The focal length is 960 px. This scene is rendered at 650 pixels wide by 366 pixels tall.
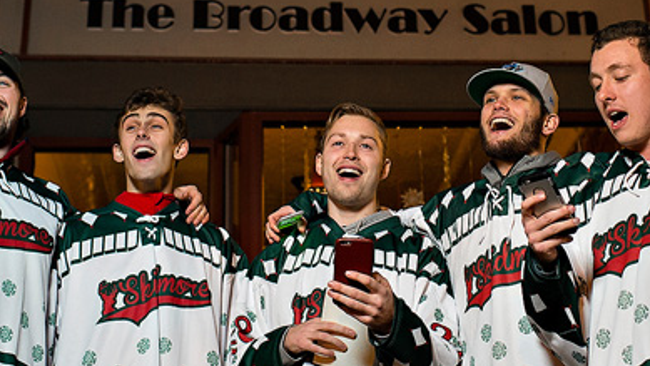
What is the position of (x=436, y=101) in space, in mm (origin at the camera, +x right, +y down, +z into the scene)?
(641, -470, 5487)

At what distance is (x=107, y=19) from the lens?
5.57 m

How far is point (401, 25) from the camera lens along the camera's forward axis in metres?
5.70

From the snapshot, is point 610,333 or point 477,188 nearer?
point 610,333

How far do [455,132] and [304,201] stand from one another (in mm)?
2924

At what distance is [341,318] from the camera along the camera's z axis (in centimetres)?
276

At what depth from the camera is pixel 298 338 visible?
278 cm

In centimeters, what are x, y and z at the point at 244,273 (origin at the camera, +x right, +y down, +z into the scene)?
(-28, 32, 336)

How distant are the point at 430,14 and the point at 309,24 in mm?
731

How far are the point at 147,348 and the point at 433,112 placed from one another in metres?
2.78

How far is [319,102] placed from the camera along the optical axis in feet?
17.8

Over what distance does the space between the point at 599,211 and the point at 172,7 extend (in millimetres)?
3544

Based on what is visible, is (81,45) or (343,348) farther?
(81,45)

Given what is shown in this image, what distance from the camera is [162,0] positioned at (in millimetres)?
5646

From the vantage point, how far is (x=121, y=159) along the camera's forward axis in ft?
11.6

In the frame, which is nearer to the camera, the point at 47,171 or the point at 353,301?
the point at 353,301

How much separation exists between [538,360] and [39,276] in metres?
1.59

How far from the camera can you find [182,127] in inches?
141

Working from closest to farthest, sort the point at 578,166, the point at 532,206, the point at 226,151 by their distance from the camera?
1. the point at 532,206
2. the point at 578,166
3. the point at 226,151

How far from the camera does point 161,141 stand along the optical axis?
3.44m

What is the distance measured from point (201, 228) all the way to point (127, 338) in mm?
510

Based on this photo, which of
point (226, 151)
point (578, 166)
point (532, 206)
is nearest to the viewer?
point (532, 206)

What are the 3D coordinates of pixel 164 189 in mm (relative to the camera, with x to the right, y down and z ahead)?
(-580, 24, 3445)
